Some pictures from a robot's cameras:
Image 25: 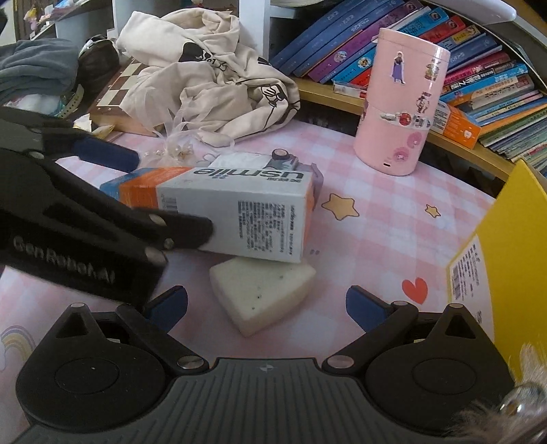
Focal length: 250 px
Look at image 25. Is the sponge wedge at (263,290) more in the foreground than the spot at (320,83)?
yep
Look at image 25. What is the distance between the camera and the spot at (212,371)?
0.051 m
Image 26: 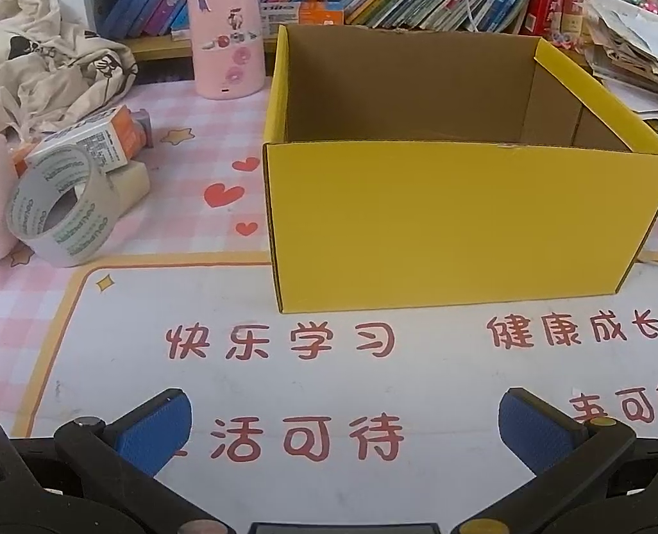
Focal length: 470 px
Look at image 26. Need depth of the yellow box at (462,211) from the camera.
0.244 m
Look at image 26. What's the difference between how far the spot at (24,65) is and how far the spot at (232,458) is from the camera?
0.228 m
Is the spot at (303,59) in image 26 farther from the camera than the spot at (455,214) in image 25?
yep
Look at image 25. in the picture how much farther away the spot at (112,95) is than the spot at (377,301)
0.200 m
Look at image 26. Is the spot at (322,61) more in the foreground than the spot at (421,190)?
nope
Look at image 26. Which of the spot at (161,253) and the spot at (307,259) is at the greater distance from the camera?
the spot at (161,253)
